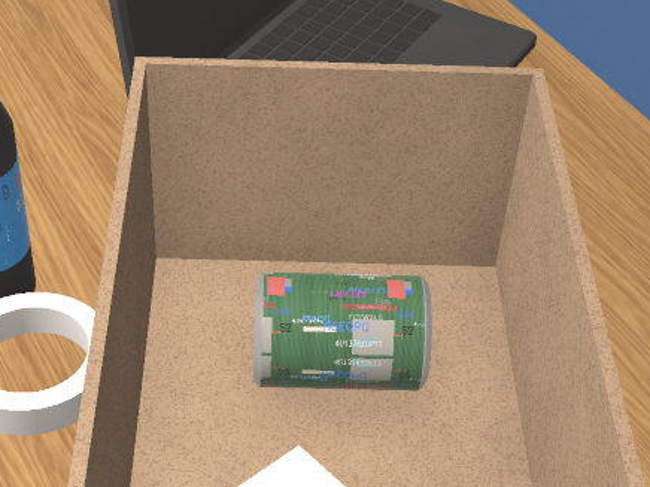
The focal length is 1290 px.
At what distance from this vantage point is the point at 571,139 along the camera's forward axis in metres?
1.062

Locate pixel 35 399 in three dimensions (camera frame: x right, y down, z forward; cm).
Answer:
(-18.0, 9.7, 79.3)

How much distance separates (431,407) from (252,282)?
0.538ft

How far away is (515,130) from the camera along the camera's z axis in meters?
0.855

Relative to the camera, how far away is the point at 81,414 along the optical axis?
0.598 m

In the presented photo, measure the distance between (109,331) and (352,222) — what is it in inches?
11.52

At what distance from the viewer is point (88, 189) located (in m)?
0.983

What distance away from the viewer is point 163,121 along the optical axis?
2.772ft

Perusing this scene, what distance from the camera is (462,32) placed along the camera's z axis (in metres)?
1.152

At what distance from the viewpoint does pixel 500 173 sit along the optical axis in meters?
0.879

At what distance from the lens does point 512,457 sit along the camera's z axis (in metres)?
0.806

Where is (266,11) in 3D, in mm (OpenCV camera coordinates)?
(-52, -204, 1137)

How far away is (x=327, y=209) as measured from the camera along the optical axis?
0.898 metres

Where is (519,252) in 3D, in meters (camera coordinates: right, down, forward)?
(0.128, 0.006, 0.851)
